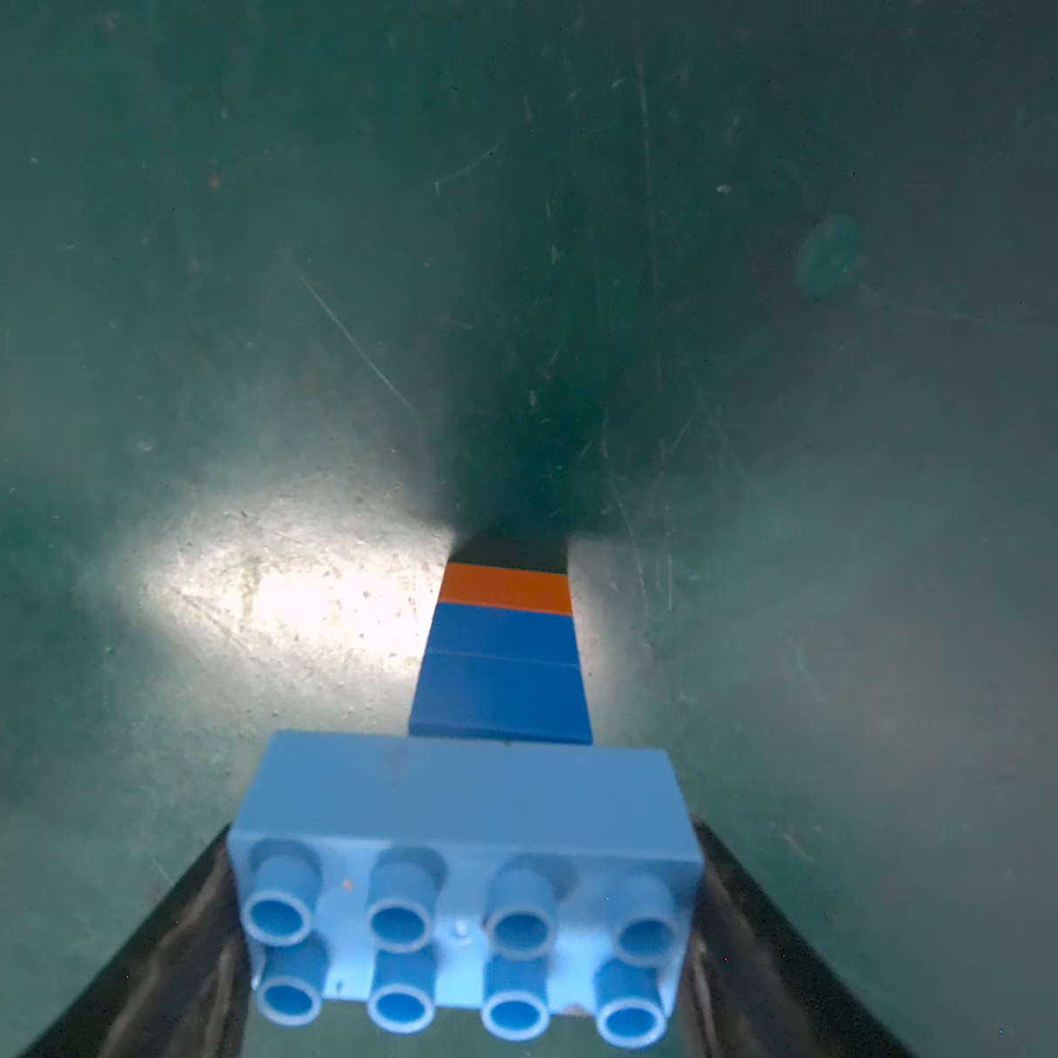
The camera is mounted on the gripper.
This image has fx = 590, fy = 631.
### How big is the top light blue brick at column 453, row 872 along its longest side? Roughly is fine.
2 inches.

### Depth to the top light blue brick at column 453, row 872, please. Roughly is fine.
3 inches.

